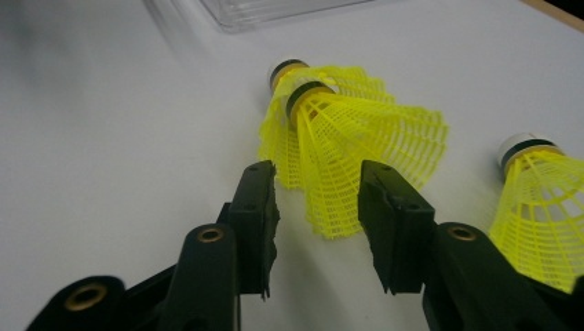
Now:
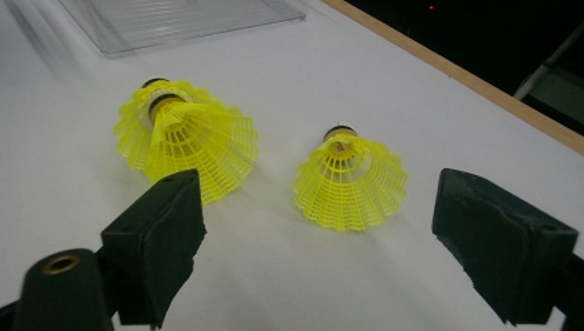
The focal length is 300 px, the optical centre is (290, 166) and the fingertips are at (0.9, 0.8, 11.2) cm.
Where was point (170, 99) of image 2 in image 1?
[316, 89]
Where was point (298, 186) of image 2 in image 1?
[496, 229]
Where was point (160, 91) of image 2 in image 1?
[304, 78]
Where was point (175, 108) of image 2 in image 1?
[337, 103]
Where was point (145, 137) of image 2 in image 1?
[288, 138]
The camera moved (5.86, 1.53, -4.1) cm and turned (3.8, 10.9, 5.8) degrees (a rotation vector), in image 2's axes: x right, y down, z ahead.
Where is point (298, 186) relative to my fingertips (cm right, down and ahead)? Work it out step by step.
Match in image 1: (496, 229)
Lens distortion: small
Corrected for the turn = (496, 229) rotated by (-3.8, -10.9, -5.8) degrees = (429, 226)
Disparity in x = 429 - 298 = 131 px
Pixels from centre = 429 - 290 = 139 px
Depth = (focal length * move right - pixels from centre * move ahead) / disparity = (300 * 5.86 - 139 * (-4.1)) / 131 = (1758 - (-569.9)) / 131 = 2327.9 / 131 = 17.8 cm
Right of the camera = (x - centre x) * depth / focal length = (298 - 290) * 17.8 / 300 = 0.5 cm
Down from the camera = (y - centre y) * depth / focal length = (186 - 166) * 17.8 / 300 = 1.2 cm
Offset = (right, down, depth) - fingertips = (0.5, 1.2, 17.8) - (0.9, 0.8, 11.2) = (-0.4, 0.4, 6.6) cm
Between the fingers? no
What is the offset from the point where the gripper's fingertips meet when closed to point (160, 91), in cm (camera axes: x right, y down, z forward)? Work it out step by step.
Match in image 1: (304, 78)
Lens distortion: small
Corrected for the turn = (304, 78) rotated by (-3.8, -10.9, -5.8) degrees = (239, 100)
Disparity in x = 239 - 160 = 79 px
Pixels from centre = 239 - 290 = -51 px
Depth = (focal length * move right - pixels from centre * move ahead) / disparity = (300 * 5.86 - (-51) * (-4.1)) / 79 = (1758 - 209.1) / 79 = 1548.9 / 79 = 19.6 cm
Right of the camera = (x - centre x) * depth / focal length = (160 - 290) * 19.6 / 300 = -8.5 cm
Down from the camera = (y - centre y) * depth / focal length = (91 - 166) * 19.6 / 300 = -4.9 cm
Offset = (right, down, depth) - fingertips = (-8.5, -4.9, 19.6) - (0.9, 0.8, 11.2) = (-9.4, -5.7, 8.4) cm
Between the fingers? no
